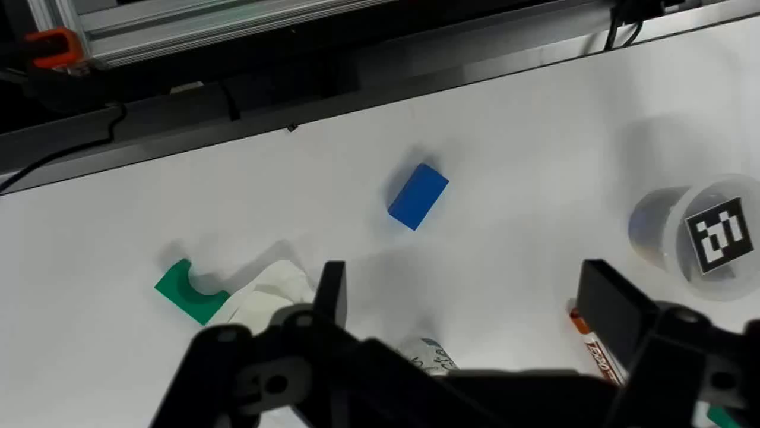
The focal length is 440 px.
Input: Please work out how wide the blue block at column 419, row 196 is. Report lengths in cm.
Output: 3.6 centimeters wide.
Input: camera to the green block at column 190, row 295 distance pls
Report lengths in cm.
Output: 43.5 centimeters, roughly.
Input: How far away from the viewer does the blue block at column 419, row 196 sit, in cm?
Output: Depth: 43.0 centimeters.
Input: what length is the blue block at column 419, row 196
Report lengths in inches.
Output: Looks like 2.4 inches.
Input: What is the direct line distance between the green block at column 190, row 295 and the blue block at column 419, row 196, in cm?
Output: It comes to 24.8 centimeters.
